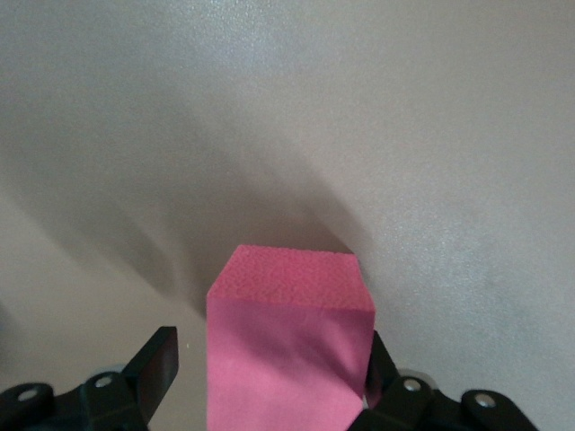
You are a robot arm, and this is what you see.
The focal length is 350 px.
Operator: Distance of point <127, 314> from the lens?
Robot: 19.3 cm.
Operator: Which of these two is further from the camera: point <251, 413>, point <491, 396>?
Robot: Point <251, 413>.
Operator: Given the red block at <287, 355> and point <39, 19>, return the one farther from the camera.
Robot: Point <39, 19>.
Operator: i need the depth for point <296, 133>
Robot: 16.4 cm.
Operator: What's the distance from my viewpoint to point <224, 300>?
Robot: 12.0 cm.
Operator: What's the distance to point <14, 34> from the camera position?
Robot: 16.2 cm.
